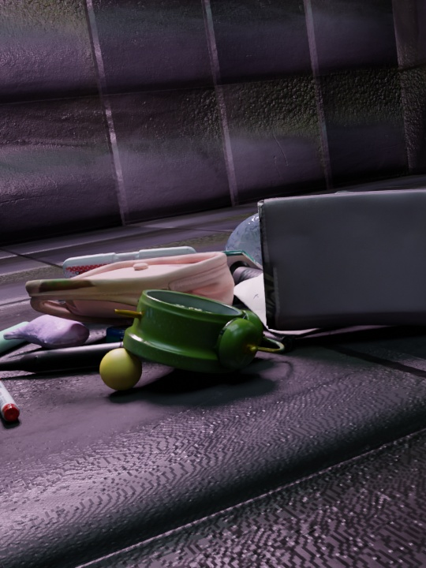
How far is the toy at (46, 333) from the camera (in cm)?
91.0
